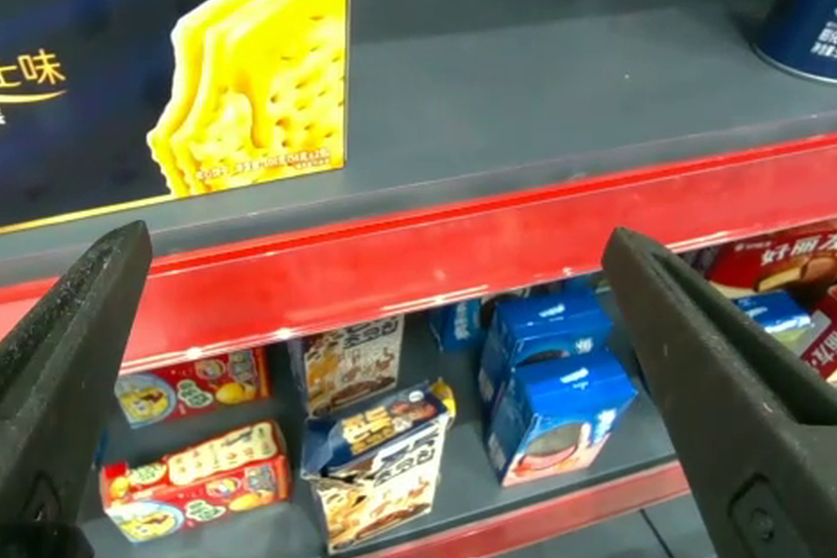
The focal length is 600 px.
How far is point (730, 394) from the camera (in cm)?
9.0
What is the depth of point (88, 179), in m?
0.200
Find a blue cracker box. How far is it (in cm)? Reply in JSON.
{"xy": [567, 396], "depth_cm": 49.1}
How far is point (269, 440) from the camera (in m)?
0.506
